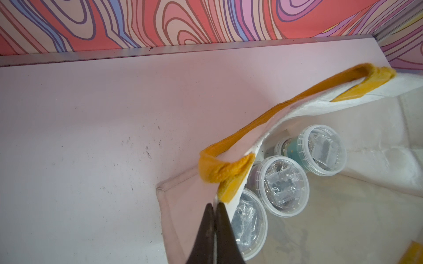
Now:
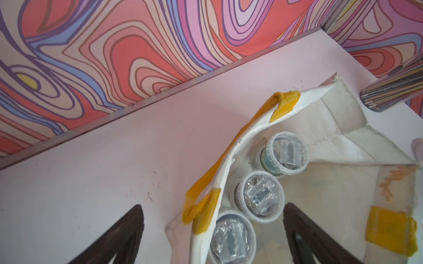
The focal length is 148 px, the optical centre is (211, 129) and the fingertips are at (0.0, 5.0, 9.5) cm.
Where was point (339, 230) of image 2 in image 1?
[358, 254]
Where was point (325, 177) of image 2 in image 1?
[350, 193]
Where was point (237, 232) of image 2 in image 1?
[247, 216]
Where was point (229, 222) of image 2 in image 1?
[240, 202]
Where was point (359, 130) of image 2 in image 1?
out of view
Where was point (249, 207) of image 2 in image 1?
[266, 193]
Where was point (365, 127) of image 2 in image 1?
out of view
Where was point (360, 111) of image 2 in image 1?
out of view
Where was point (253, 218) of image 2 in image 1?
[268, 207]
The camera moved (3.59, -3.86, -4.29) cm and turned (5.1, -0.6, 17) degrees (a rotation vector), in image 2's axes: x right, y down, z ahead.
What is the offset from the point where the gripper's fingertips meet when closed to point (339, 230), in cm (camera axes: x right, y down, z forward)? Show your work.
Match in image 1: (358, 254)
Lens distortion: small
Corrected for the turn = (358, 254) rotated by (-5.1, 0.6, -17) degrees = (406, 225)
Shift in x = 406 − 339 = 67 px
Pixels from centre = 406 − 211 = 195 px
Depth = (focal length × move right − pixels from centre × move ahead) ÷ shift = (148 × 3.59 − 195 × (-4.29)) ÷ 67 = (531.32 − (-836.55)) ÷ 67 = 1367.87 ÷ 67 = 20.4 cm
Right of the camera ≈ 17.6 cm
Down from the camera ≈ 13.0 cm
Offset = (right, down, depth) − fingertips = (17.6, 13.0, 20.4) − (0.0, 5.0, 9.5) = (17.6, 8.0, 10.9) cm
Is that point where the fingertips would close? no
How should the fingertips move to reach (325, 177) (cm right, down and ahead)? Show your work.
Match in image 1: (350, 193)
Lens distortion: small
Corrected for the turn = (350, 193) rotated by (-5.1, 0.6, -17) degrees = (372, 163)
Shift in x = 372 − 325 = 47 px
Pixels from centre = 372 − 211 = 161 px
Depth = (focal length × move right − pixels from centre × move ahead) ÷ shift = (148 × 3.59 − 161 × (-4.29)) ÷ 47 = (531.32 − (-690.69)) ÷ 47 = 1222.01 ÷ 47 = 26.0 cm
Right of the camera ≈ 19.9 cm
Down from the camera ≈ 7.9 cm
Offset = (right, down, depth) − fingertips = (19.9, 7.9, 26.0) − (0.0, 5.0, 9.5) = (19.9, 2.9, 16.5) cm
Is that point where the fingertips would close? no
